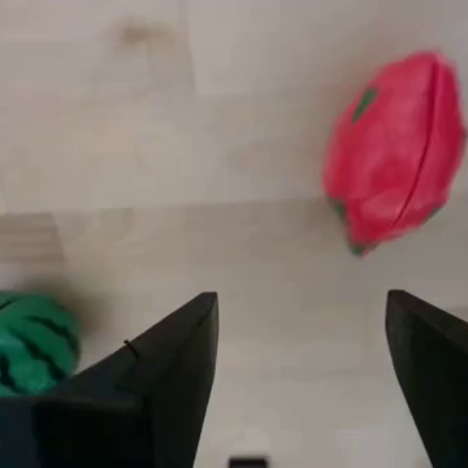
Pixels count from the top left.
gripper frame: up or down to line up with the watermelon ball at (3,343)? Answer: Down
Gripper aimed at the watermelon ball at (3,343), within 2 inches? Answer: Nope
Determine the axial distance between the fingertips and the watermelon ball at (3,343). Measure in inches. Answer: Approx. 2.0 inches
